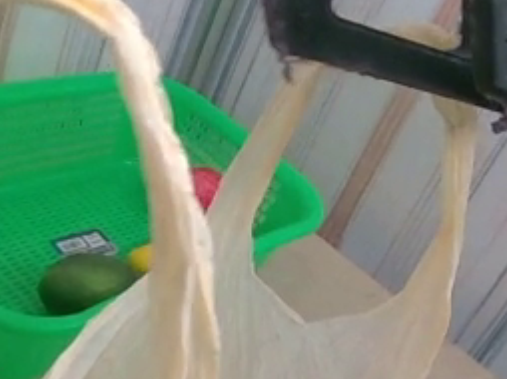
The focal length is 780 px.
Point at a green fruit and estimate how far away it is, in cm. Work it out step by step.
Position in the image: (82, 282)
Opposite edges: (41, 297), (126, 263)
Apparent size = √((126 − 41)² + (297 − 263)²) = 92 px
Actual size ≈ 6.8 cm
Depth = focal length × actual size ÷ apparent size = 780 × 6.8 ÷ 92 = 57.7 cm
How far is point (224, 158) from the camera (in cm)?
79.5
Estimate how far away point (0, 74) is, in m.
0.761
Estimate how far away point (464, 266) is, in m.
0.855
